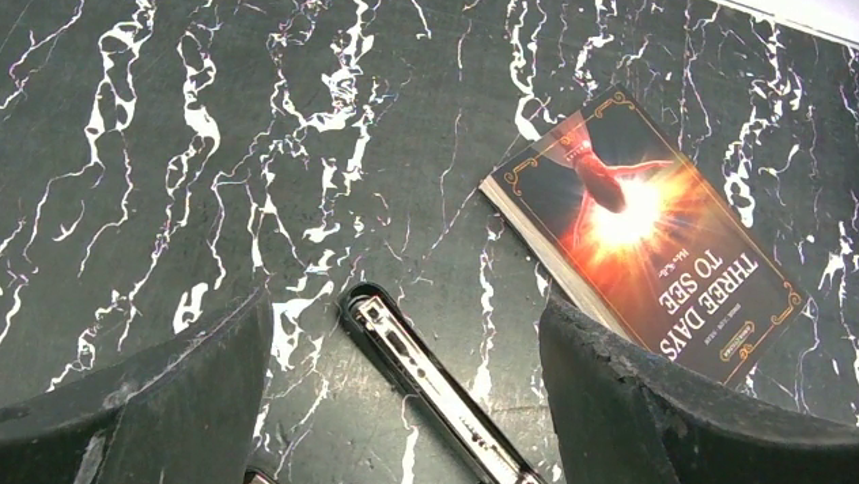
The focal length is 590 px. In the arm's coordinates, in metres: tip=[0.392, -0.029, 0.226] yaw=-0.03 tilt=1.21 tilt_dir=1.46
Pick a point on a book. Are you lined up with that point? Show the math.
Book: pixel (627, 225)
Where the gripper would land if lowered vertically: (330, 381)
Gap right in the image ≈ 0.194 m
Gap up in the image ≈ 0.107 m
Image right, in the arm's axes = (cos(yaw), sin(yaw)) = (cos(-0.03), sin(-0.03)) = (1.000, -0.030)
Image up, in the arm's axes = (-sin(yaw), cos(yaw)) = (0.030, 1.000)
Move = gap right × image right + gap up × image up = 0.194 × (1.000, -0.030) + 0.107 × (0.030, 1.000) = (0.197, 0.101) m
Target = tip + move = (0.392, -0.029) + (0.197, 0.101) = (0.589, 0.072) m
Length of the move = √(0.197² + 0.101²) = 0.221 m
Lined up (within 0.02 m)? 0.221 ≥ 0.02, so no
